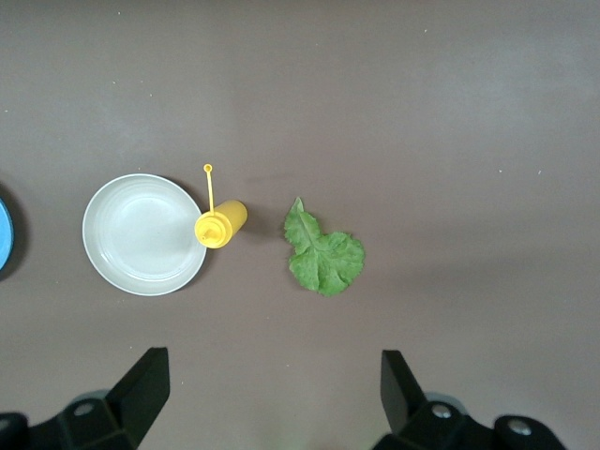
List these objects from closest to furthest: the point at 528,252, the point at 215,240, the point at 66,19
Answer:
1. the point at 215,240
2. the point at 66,19
3. the point at 528,252

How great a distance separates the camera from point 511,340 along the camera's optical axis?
633mm

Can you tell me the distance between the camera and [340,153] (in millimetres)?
573

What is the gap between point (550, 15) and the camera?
536mm

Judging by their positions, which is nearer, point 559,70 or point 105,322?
point 559,70

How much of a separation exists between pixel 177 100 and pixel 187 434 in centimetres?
58.9

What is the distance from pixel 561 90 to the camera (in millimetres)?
555

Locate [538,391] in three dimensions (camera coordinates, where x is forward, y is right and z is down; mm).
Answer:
(651, 429, 299)

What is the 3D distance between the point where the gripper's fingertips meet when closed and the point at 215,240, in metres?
0.30

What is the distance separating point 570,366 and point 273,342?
0.53 m

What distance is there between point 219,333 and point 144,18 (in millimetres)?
513

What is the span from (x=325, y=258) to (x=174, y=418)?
16.12 inches

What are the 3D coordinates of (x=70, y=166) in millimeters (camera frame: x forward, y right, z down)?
(575, -370, -96)

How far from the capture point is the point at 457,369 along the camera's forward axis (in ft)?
2.11

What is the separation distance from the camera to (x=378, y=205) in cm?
58.8

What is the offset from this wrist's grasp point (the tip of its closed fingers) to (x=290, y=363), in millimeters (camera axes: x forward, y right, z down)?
(476, -11, 182)

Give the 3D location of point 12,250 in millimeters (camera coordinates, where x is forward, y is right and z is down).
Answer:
(600, -484, 40)

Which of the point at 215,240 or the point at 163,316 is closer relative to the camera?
the point at 215,240

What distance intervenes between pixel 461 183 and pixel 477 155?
1.96 inches

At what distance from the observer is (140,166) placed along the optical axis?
57.5 cm

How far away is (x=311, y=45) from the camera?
54.3 cm

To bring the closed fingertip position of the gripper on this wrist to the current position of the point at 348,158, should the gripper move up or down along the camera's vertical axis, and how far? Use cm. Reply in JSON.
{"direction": "up", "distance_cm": 16.7}

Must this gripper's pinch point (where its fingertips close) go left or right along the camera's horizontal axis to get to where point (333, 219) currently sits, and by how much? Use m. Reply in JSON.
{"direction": "right", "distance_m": 0.061}

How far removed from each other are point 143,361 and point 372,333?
0.54 metres

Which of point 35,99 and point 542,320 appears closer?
point 35,99

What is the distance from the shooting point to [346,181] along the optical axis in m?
0.58

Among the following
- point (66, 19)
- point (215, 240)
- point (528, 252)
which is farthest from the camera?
point (528, 252)
